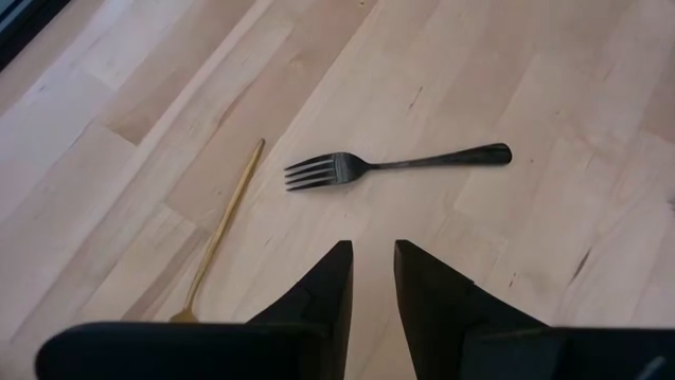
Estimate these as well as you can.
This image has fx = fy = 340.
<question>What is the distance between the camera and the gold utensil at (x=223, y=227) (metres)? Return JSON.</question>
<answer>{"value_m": 0.255}</answer>
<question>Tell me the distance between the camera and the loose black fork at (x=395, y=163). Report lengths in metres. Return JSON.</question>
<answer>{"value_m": 0.264}</answer>
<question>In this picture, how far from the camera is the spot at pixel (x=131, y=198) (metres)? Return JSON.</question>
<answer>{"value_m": 0.265}</answer>
